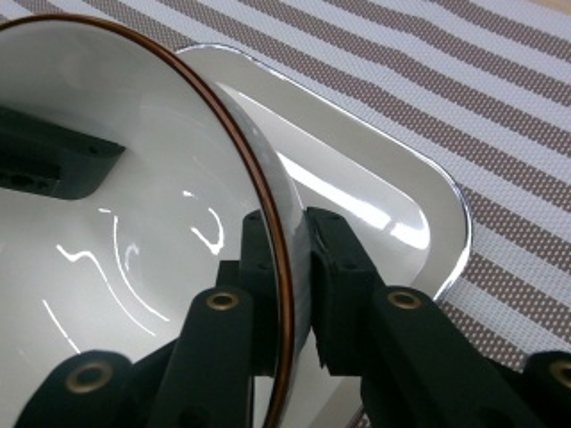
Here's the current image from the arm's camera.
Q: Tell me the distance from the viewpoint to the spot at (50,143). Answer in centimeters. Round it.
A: 9
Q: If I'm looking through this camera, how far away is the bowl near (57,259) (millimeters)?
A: 140
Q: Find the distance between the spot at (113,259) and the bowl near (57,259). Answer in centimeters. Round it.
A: 2
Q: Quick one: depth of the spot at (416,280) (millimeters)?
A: 147
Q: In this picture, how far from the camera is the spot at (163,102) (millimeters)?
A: 100
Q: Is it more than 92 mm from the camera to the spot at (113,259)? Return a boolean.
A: True
